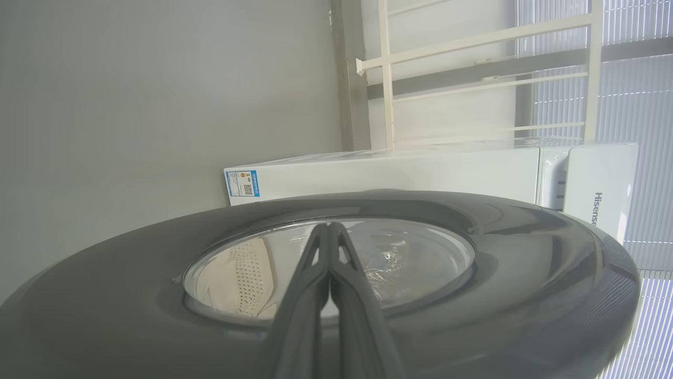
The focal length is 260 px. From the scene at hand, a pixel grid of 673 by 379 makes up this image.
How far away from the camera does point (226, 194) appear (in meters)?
0.646

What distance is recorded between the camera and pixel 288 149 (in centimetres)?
84.4

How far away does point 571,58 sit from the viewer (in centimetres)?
81.4

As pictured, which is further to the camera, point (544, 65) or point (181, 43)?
point (544, 65)

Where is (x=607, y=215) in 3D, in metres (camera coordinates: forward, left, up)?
(0.326, -0.359, -0.040)

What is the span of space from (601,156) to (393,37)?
3.015ft

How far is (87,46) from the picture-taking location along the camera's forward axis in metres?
0.403

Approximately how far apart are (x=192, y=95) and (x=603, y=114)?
1.255 m

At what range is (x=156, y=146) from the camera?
505 mm

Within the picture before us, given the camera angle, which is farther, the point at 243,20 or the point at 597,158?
the point at 243,20

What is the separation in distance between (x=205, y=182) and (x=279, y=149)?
264mm

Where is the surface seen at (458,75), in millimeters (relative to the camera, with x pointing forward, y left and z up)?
(981, -470, 424)

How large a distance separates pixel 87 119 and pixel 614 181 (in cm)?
78.4

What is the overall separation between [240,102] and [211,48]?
0.453ft

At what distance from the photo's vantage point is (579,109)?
84.7 centimetres

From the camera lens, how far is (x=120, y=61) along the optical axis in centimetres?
44.5

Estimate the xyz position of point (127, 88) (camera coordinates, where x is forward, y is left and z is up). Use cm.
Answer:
(45.6, 38.3, 17.7)

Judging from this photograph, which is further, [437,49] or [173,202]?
[437,49]

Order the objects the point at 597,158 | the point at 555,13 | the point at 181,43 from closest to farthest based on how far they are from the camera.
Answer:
the point at 597,158, the point at 181,43, the point at 555,13

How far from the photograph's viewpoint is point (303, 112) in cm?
91.1

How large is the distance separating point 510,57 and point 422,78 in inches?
12.06

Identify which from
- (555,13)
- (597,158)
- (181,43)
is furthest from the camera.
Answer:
(555,13)

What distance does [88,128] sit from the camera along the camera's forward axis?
16.12 inches
